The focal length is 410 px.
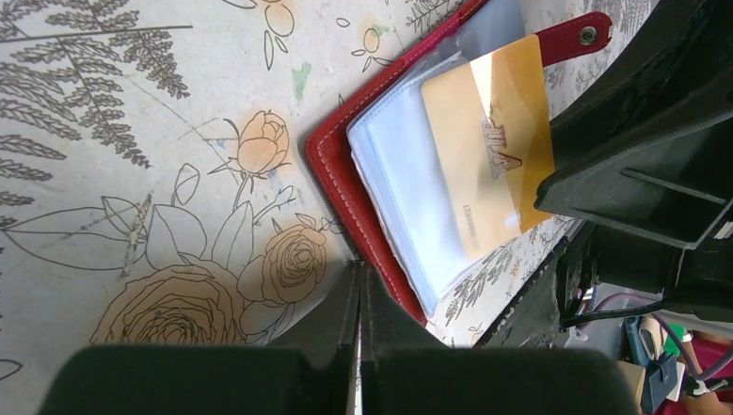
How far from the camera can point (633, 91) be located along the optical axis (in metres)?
0.185

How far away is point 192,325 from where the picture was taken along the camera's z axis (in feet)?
0.350

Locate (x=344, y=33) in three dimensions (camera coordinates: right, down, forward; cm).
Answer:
(-0.7, -5.7, 13.4)

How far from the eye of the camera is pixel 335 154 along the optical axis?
132 millimetres

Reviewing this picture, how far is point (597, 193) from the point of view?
165mm

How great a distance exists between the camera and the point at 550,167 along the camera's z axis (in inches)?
7.27

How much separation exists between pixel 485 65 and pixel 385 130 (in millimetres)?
50

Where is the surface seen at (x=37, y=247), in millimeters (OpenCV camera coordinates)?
(-66, 8, 80)

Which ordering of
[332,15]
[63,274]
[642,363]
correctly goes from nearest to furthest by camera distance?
[63,274] < [332,15] < [642,363]

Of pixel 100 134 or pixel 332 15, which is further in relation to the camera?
pixel 332 15

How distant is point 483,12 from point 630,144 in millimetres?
85

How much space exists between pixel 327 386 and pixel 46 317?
7.2 centimetres

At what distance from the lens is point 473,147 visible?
16.6 centimetres

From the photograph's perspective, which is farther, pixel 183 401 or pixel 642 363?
pixel 642 363

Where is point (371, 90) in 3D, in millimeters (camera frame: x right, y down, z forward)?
(2, -40, 142)

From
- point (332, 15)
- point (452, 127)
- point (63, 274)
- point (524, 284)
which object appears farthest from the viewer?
point (524, 284)

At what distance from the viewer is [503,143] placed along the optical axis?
0.170m

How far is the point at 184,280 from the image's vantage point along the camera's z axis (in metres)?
0.104

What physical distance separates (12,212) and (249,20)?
0.230 feet

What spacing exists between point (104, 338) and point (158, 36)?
70mm

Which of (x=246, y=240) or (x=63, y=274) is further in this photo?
(x=246, y=240)

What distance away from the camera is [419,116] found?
0.501ft
